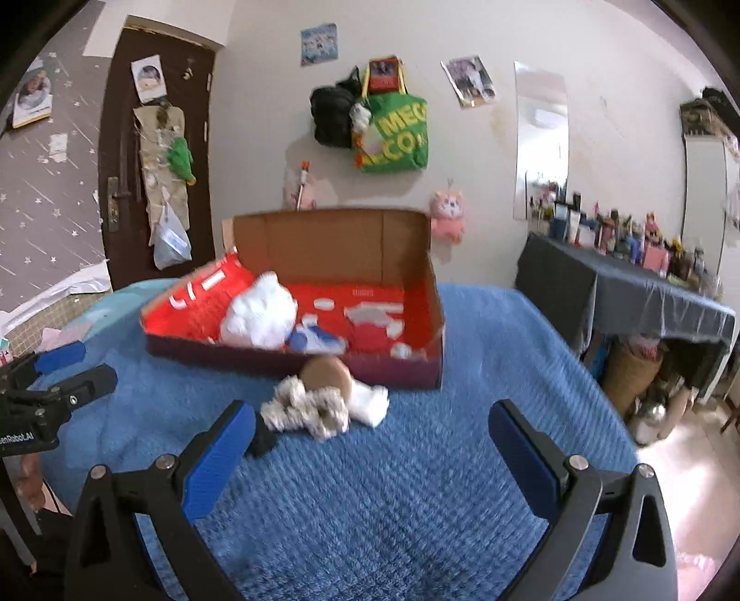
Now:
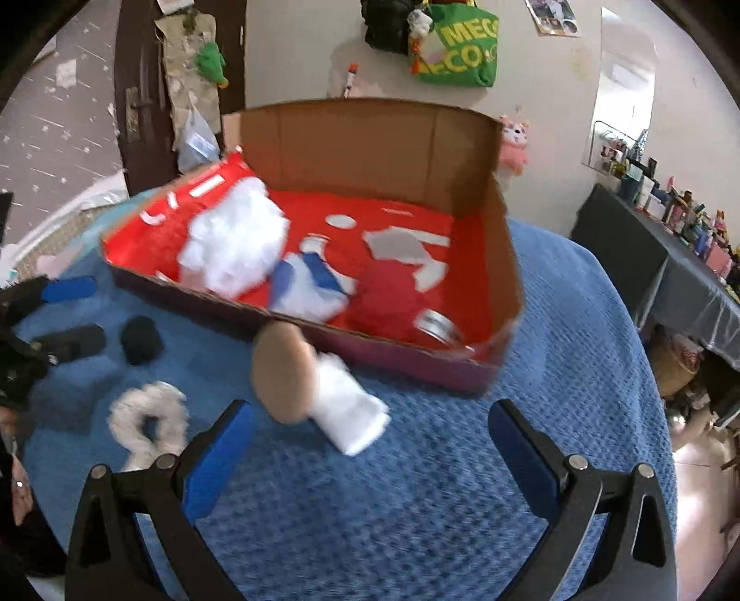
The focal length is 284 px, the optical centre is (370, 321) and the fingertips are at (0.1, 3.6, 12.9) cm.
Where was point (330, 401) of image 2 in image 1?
[357, 395]
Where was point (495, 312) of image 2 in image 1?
[433, 329]
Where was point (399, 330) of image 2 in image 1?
[383, 352]
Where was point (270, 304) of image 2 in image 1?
[302, 351]
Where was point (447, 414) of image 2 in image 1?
[420, 400]
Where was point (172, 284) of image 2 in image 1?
[223, 344]
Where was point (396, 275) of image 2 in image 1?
[372, 331]
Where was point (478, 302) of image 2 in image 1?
[427, 336]
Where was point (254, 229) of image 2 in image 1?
[279, 307]
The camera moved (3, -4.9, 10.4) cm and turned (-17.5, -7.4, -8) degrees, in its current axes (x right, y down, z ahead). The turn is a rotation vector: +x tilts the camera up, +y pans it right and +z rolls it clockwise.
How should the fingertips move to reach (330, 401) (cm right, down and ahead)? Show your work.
In image 1: (357, 395)
Lens distortion: small
Corrected for the turn = (357, 395) rotated by (17.5, 7.4, 8) degrees = (390, 307)
Parallax in y = 307 − 401 = -94 px
Pixels from centre = 307 − 321 = -14 px
Depth = (focal length × move down − pixels from centre × move ahead) / parallax = (284 × (-4.9) − (-14) × 10.4) / (-94) = (-1391.6 − (-145.6)) / (-94) = -1246 / (-94) = 13.3 cm
Right of the camera = (x − centre x) × depth / focal length = (330 − 370) × 13.3 / 284 = -1.9 cm
Down from the camera = (y − centre y) × depth / focal length = (401 − 321) × 13.3 / 284 = 3.7 cm
From the fingertips = (right, down, depth) − fingertips = (-1.9, 3.7, 13.3) − (0.1, 3.6, 12.9) = (-2.0, 0.1, 0.4) cm
Between the fingers? maybe
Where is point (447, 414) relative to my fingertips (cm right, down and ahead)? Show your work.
In image 1: (420, 400)
Lens distortion: small
Corrected for the turn = (420, 400) rotated by (17.5, 7.4, 8) degrees = (451, 321)
Parallax in y = 321 − 414 = -93 px
Pixels from centre = 321 − 321 = 0 px
Depth = (focal length × move down − pixels from centre × move ahead) / parallax = (284 × (-4.9) − 0 × 10.4) / (-93) = (-1391.6 − 0) / (-93) = -1391.6 / (-93) = 15.0 cm
Right of the camera ≈ 4.3 cm
Down from the camera ≈ 5.2 cm
From the fingertips = (right, down, depth) − fingertips = (4.3, 5.2, 15.0) − (0.1, 3.6, 12.9) = (4.2, 1.6, 2.1) cm
Between the fingers? no
